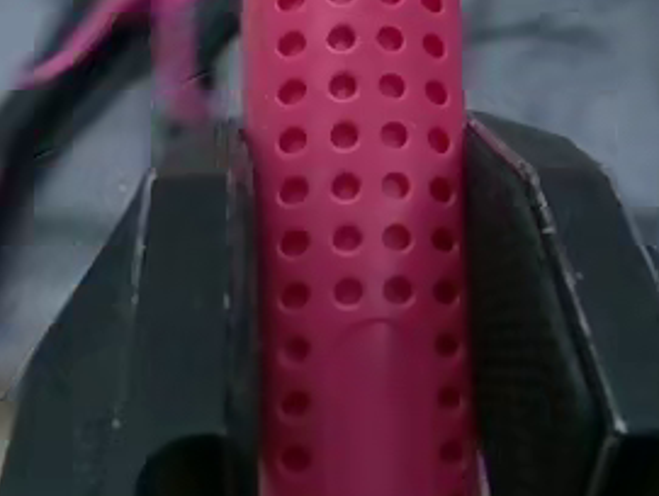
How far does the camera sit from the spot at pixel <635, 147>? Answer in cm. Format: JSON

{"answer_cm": 24.5}

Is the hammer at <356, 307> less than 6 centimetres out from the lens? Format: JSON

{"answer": false}

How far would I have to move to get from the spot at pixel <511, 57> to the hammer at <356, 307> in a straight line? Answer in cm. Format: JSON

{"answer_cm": 19.9}

